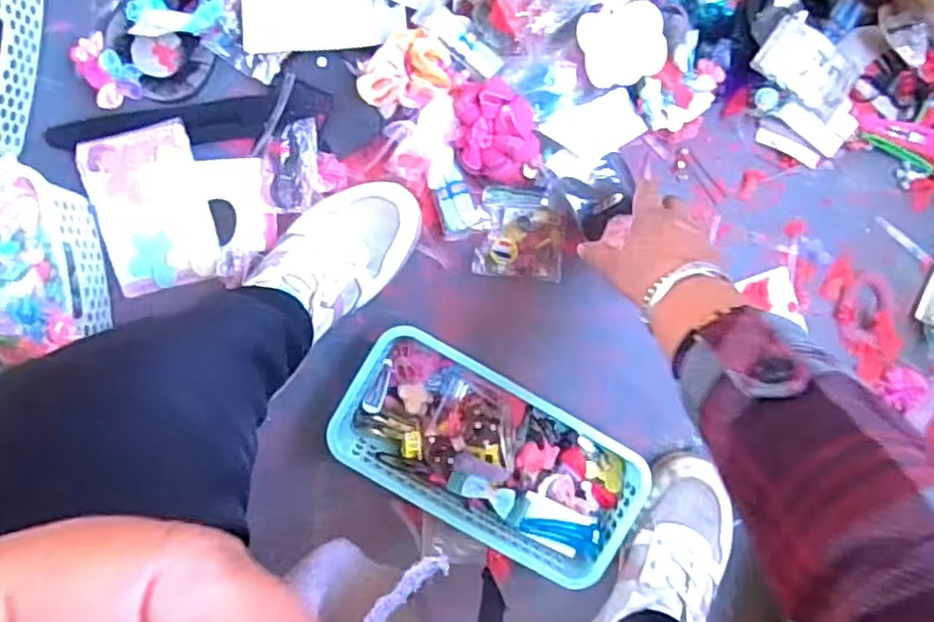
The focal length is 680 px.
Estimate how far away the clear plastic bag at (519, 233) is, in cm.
60.9
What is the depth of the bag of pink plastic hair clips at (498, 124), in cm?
58.6
